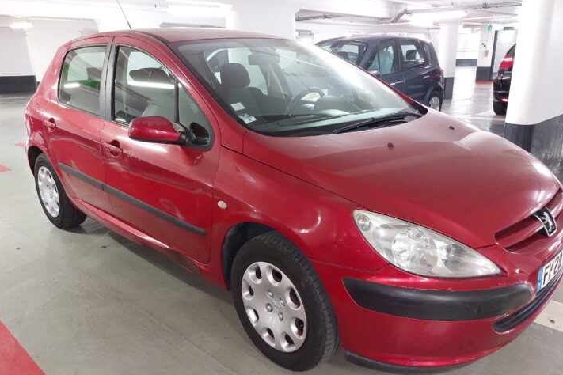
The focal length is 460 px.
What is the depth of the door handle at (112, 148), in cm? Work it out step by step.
Edge pixels: (104, 149), (122, 149)
Real span: about 10.9 cm
Span in pixels = 122 - 104 = 18 px
Distance from the camera = focal length * real span / span in pixels = 460 * 10.9 / 18 = 278.6 cm
